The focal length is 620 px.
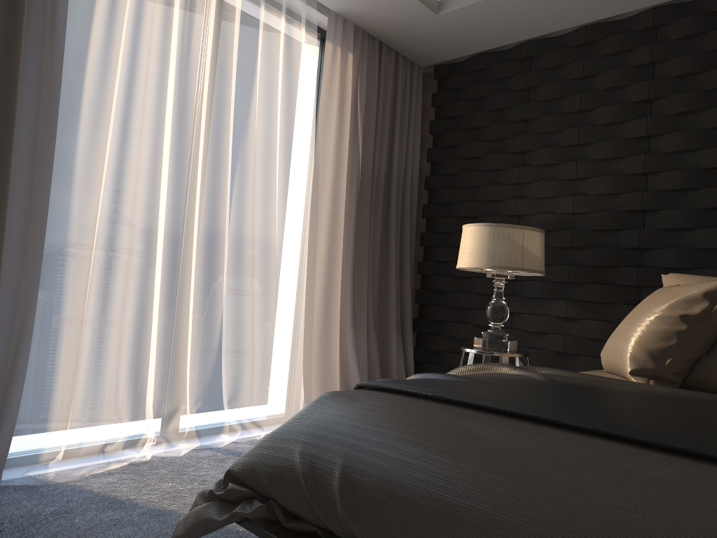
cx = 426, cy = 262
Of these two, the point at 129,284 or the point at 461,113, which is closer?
the point at 129,284

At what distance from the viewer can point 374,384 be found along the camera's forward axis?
1738 mm

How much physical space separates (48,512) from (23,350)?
23.4 inches

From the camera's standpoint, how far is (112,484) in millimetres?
2453

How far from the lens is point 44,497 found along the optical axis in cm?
226

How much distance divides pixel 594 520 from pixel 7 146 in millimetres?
2282

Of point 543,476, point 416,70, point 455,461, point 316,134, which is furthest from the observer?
point 416,70

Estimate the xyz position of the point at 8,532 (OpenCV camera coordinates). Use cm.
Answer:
(-132, 85, 194)

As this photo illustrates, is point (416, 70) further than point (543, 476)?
Yes

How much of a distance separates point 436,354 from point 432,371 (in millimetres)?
122

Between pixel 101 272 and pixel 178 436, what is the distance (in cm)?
85

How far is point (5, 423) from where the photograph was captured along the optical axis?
2248 mm

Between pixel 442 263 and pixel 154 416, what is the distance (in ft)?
6.68

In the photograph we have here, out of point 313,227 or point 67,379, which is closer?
point 67,379

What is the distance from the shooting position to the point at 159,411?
2.90 m

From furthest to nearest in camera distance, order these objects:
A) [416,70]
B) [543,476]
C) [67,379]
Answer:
[416,70] → [67,379] → [543,476]

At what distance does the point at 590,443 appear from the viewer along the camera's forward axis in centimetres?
120

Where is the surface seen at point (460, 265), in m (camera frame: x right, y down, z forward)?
(0.17, 0.02, 3.15)

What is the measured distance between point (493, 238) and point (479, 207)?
991 mm

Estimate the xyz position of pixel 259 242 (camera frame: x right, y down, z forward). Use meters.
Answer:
(-0.91, -0.11, 3.35)

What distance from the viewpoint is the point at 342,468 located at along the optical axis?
1373 mm

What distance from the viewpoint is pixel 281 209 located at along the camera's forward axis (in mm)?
3498

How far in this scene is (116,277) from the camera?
266cm
